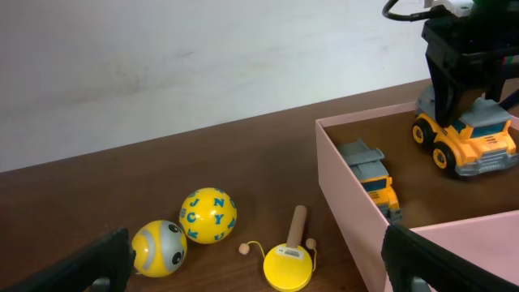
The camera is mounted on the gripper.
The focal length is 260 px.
Operator: Report the depth value at the ball located at (208, 211). [cm] Reply in plain English.
Robot: Roughly 28.1 cm from the viewpoint.
Operator: Can you estimate how wide the ball located at (208, 211) actually is (cm)? Reply in plain English.
Robot: 6.1 cm or so.
Operator: How far do you reckon the wooden handle located at (300, 214) is from the ball located at (208, 211) (cm)? Reply in plain English.
Robot: Just about 10.9 cm.
